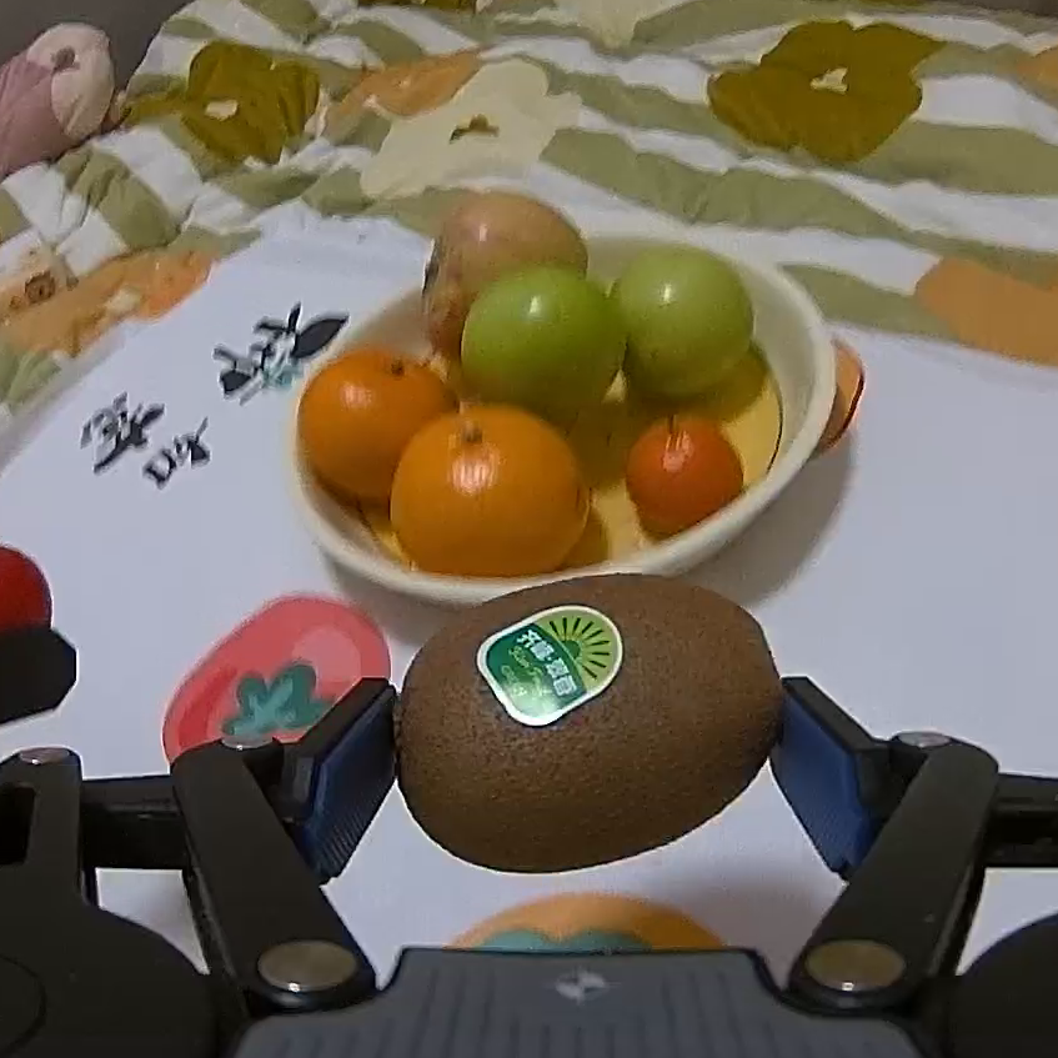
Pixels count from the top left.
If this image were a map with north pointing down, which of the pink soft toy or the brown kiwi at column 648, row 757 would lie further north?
the brown kiwi
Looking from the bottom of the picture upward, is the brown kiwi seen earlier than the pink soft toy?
yes
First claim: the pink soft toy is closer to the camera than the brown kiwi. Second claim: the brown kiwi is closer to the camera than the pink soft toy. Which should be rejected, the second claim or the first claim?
the first claim
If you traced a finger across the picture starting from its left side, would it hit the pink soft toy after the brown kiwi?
no
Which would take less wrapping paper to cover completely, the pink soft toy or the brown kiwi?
the brown kiwi
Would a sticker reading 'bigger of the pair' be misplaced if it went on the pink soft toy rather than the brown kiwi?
no
